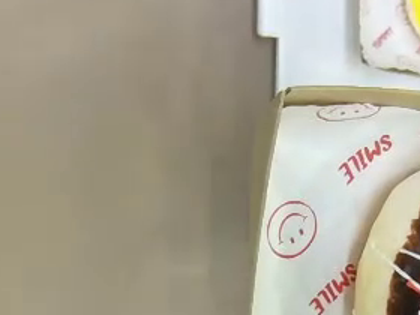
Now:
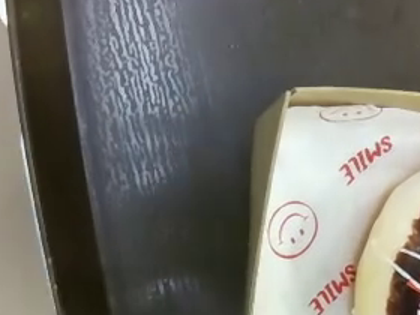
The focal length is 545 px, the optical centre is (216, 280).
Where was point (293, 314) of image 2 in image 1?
moved
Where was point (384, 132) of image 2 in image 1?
moved
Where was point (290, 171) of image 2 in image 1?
moved
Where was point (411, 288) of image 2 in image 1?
moved
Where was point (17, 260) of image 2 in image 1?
out of view
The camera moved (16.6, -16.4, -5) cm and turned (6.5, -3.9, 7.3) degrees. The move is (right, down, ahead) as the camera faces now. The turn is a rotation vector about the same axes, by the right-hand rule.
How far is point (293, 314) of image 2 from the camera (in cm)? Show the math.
In image 1: it moved, so can't triangulate
Estimated depth: about 16.0 cm
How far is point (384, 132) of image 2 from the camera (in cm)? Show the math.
In image 1: it moved, so can't triangulate
Estimated depth: about 15.0 cm
